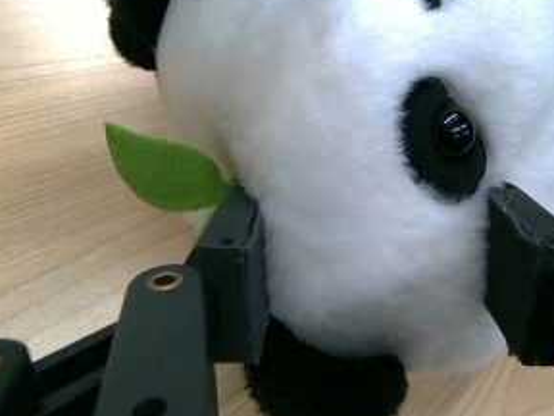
Prompt: What depth would a depth sensor at the camera report for the point at (x=308, y=182)?
Response: Approx. 7.5 centimetres

Prompt: Estimate the camera's range to the point at (x=520, y=158).
Response: Approx. 7.8 centimetres

Prompt: From the camera's point of view, which is nearer: the point at (x=85, y=330) or the point at (x=491, y=253)?
Response: The point at (x=491, y=253)

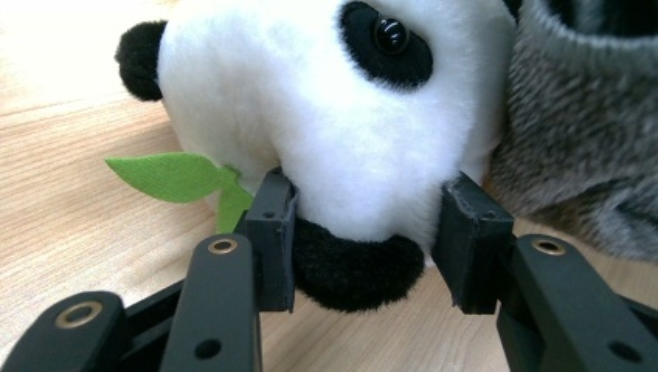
Prompt: What depth would a depth sensor at the camera report for the point at (x=163, y=121)?
Response: Approx. 16.6 centimetres

Prompt: Estimate the camera's range to the point at (x=346, y=199).
Response: Approx. 8.6 centimetres

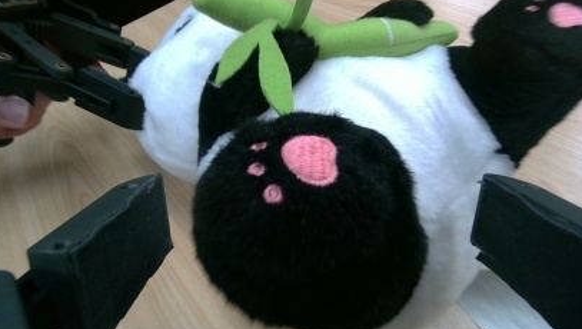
Prompt: What depth would a depth sensor at the camera report for the point at (x=539, y=118)?
Response: Approx. 10.7 centimetres

Prompt: Estimate the camera's range to the point at (x=376, y=67).
Response: Approx. 12.1 centimetres

